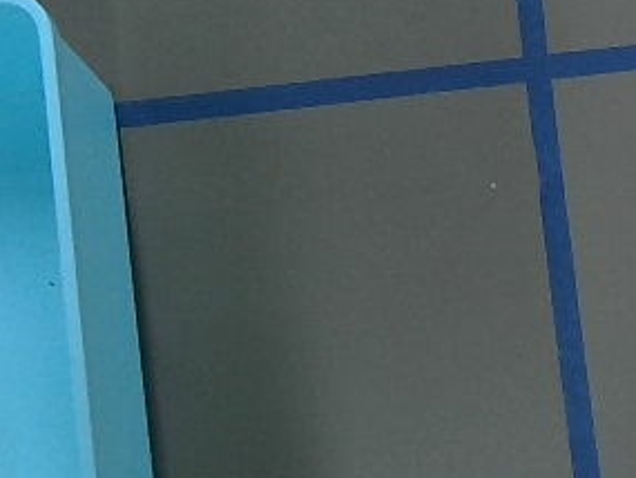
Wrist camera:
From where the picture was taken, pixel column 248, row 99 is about 16 inches away.
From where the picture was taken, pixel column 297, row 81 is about 16 inches away.
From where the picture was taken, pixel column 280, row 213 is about 16 inches away.
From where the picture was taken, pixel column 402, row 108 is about 16 inches away.
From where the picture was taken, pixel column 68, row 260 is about 12 inches away.
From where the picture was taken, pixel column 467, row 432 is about 16 inches away.
